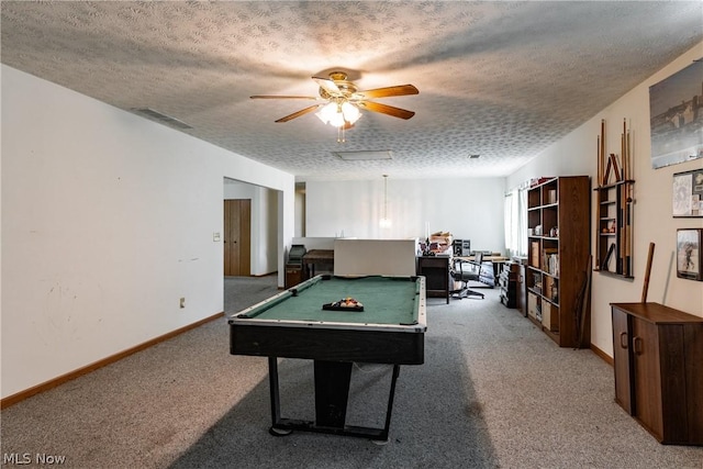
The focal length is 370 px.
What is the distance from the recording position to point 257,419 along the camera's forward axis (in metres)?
2.54

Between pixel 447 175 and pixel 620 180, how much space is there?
193 inches

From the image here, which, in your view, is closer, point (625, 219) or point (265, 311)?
point (265, 311)

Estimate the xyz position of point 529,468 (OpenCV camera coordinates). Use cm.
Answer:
(97, 127, 202)

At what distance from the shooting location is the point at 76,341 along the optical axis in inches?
127

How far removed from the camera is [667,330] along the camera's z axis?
7.39 ft

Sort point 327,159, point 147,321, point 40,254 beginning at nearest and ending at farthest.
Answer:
point 40,254
point 147,321
point 327,159

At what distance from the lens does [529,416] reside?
2.57 meters

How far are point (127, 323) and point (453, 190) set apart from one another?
23.4 feet

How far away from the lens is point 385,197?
919cm

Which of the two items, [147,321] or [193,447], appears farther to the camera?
[147,321]

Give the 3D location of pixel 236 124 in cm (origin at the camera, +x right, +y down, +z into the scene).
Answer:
(-129, -123, 419)

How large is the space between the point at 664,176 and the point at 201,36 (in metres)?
3.38

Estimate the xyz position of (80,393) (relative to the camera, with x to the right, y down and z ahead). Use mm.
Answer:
(-2120, 1247, 2918)

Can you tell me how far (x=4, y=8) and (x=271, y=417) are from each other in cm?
279

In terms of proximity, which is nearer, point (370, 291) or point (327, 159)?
point (370, 291)

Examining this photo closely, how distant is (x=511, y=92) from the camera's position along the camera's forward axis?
322 centimetres

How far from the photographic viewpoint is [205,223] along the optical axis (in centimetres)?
511

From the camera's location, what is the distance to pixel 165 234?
14.2 ft

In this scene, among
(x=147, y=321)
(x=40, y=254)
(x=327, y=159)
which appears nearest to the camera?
(x=40, y=254)

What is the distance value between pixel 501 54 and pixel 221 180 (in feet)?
13.7

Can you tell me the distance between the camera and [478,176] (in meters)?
8.35

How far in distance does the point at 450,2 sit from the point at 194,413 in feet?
9.91
